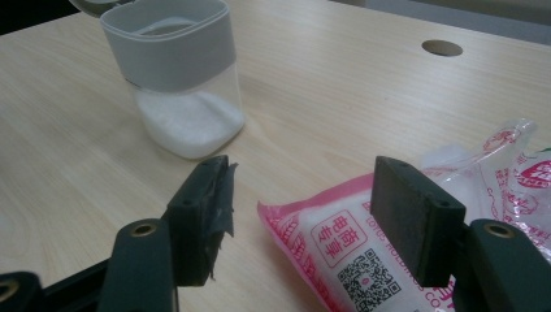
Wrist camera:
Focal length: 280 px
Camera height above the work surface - 7 inches.
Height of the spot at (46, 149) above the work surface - 0 inches.
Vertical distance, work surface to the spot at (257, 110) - 0 inches.
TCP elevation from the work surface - 3 inches.
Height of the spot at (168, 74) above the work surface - 3 inches.
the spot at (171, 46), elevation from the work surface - 4 inches.
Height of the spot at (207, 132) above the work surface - 1 inch.
